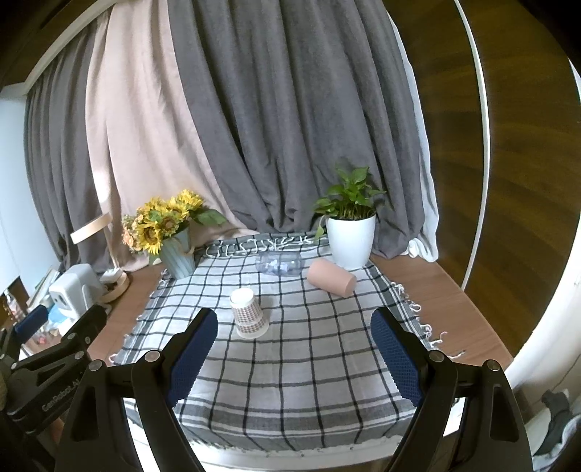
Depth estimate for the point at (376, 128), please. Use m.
Roughly 0.511 m.
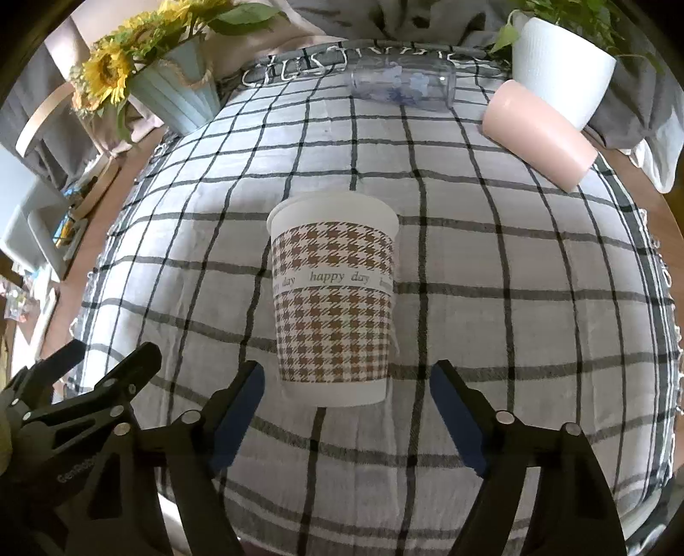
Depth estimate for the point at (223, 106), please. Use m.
Roughly 0.357 m.
